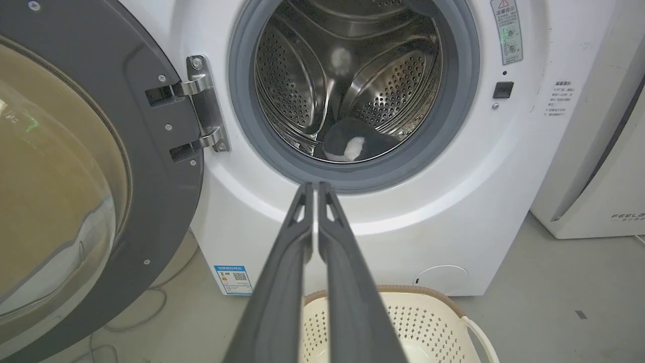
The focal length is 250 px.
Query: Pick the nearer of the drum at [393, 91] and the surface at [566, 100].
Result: The surface at [566, 100]
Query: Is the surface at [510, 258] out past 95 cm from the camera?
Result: Nope
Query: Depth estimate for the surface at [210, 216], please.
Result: Approx. 45.0 cm
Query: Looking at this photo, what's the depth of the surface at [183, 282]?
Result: Approx. 66.7 cm
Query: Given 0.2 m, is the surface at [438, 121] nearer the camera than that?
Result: Nope
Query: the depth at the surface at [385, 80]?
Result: Approx. 70.3 cm
